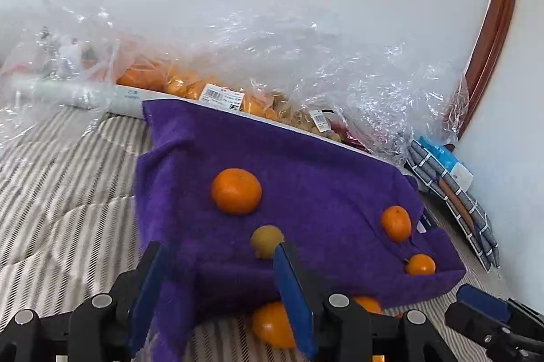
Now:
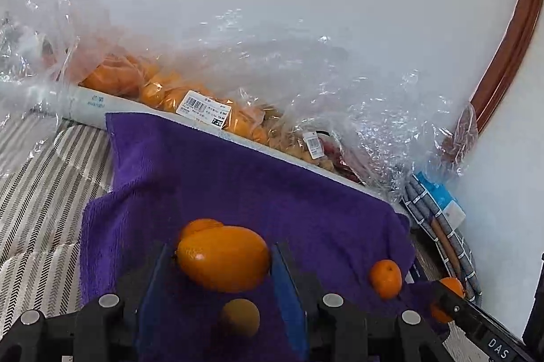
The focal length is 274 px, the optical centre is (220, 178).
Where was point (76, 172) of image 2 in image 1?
[121, 149]
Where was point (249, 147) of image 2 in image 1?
[262, 122]
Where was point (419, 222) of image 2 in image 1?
[427, 183]
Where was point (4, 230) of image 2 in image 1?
[65, 190]
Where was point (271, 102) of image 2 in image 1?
[278, 88]
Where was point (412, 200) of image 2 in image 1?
[418, 164]
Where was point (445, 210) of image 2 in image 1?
[452, 172]
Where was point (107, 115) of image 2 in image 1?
[143, 102]
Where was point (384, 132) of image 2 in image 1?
[382, 104]
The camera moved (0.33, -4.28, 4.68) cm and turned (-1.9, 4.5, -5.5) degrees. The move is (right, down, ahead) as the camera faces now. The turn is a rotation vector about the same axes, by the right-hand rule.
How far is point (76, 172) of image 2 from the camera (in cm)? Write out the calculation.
Match in image 1: (121, 149)
Lens distortion: too large to triangulate
Depth by eye: about 19.9 cm
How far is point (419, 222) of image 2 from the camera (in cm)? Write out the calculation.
Match in image 1: (427, 183)
Lens distortion: too large to triangulate
Depth by eye: about 36.0 cm
